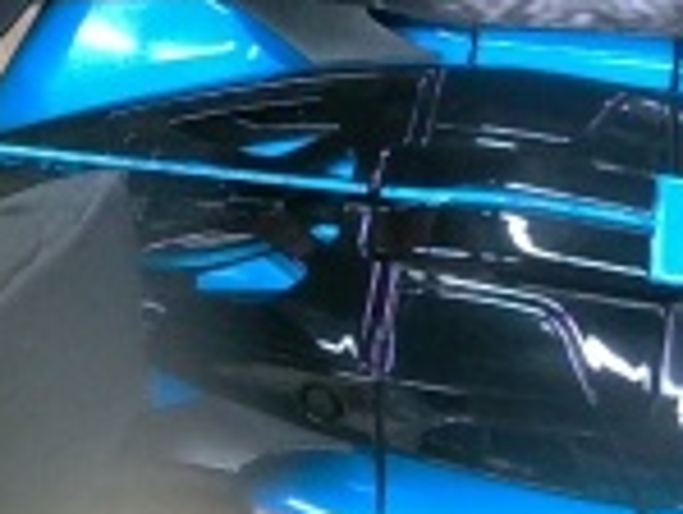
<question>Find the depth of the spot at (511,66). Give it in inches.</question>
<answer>~4.4 inches</answer>
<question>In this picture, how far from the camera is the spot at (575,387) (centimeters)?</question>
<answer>~9.2 centimeters</answer>
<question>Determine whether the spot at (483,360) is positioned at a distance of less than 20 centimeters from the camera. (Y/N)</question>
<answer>Y</answer>
